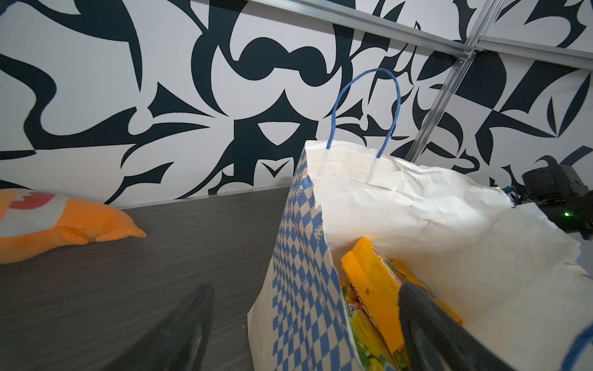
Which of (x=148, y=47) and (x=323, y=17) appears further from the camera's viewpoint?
(x=323, y=17)

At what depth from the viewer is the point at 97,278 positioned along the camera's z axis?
329 millimetres

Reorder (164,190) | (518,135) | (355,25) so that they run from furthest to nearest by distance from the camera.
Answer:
(518,135) → (164,190) → (355,25)

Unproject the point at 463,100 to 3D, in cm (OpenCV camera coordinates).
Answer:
(53.8, -24.4, 70.0)

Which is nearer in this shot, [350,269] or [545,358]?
[545,358]

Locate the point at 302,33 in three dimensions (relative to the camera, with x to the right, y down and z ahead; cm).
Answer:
(-0.5, -28.7, 44.2)

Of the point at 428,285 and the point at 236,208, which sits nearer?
the point at 428,285

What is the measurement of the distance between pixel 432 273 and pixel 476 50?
0.680m

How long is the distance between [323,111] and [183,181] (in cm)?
39.8

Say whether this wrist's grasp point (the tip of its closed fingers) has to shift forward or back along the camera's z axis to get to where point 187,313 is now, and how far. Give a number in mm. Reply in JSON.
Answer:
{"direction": "back", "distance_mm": 19}

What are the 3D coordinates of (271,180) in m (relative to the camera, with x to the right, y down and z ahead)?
(-0.098, 0.007, 0.619)

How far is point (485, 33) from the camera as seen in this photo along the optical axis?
63.0cm

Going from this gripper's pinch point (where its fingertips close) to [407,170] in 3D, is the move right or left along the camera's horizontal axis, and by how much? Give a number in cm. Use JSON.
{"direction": "right", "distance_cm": 14.3}

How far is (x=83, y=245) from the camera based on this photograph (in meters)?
0.363

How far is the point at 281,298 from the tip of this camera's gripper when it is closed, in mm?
135

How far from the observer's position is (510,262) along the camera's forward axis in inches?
10.16

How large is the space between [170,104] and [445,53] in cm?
78.2

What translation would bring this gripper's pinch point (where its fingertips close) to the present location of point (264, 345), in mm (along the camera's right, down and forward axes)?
(-47, 137, 153)

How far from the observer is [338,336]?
0.395ft

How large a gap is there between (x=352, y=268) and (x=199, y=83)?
426 millimetres

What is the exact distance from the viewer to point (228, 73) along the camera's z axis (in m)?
0.422

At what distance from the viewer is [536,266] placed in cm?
23.2

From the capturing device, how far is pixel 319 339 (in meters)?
0.139

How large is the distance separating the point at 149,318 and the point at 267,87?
0.445 metres

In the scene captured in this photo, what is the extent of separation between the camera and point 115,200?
1.486 feet

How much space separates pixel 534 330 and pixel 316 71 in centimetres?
52.8

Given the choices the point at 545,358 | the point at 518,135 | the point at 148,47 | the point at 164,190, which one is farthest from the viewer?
the point at 518,135
